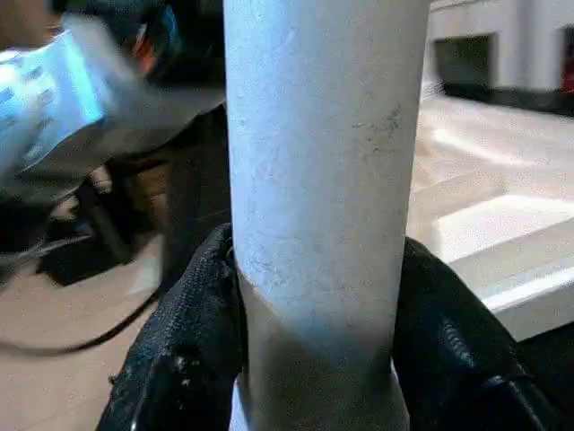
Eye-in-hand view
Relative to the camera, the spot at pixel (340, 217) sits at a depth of 69 millimetres.
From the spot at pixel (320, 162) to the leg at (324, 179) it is 3 millimetres.
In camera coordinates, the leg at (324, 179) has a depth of 67 millimetres.
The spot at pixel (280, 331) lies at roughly 77 millimetres from the camera.
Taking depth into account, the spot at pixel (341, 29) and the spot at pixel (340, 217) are 34 millimetres apart.
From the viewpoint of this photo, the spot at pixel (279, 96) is 65 millimetres away.
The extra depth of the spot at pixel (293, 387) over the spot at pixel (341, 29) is 21 millimetres.
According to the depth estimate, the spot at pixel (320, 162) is 66 millimetres from the camera.
